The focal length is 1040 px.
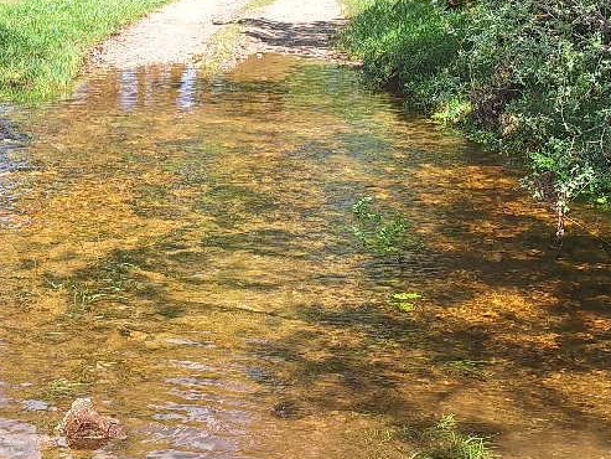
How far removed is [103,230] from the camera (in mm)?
8736

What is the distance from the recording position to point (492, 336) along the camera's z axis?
6.94 metres

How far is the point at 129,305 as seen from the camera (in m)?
7.11

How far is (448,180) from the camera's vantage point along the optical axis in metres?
10.9

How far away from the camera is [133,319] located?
688 centimetres

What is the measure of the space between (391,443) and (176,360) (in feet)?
4.91

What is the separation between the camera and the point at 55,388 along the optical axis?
583 centimetres

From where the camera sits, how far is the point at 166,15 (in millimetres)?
23309

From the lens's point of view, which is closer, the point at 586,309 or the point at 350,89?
the point at 586,309

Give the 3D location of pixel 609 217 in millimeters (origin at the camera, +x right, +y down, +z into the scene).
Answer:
(2673, -124, 9687)

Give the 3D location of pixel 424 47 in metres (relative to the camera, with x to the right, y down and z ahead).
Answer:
(1.84, -2.87, 16.55)

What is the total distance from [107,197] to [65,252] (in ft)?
5.44

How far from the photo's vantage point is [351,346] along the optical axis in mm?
6642

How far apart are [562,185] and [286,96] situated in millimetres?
7539

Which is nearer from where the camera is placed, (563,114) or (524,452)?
(524,452)

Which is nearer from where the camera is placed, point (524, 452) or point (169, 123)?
point (524, 452)

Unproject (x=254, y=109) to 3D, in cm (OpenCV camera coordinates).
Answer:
(-73, -167, 1444)

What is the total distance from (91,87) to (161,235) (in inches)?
303

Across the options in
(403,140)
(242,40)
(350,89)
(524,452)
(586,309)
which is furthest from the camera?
(242,40)

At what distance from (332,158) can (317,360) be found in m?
5.48

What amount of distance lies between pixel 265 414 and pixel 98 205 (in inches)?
170

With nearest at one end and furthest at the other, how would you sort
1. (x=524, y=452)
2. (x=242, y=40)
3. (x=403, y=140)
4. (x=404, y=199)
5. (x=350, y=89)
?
(x=524, y=452)
(x=404, y=199)
(x=403, y=140)
(x=350, y=89)
(x=242, y=40)

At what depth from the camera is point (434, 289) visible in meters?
7.74
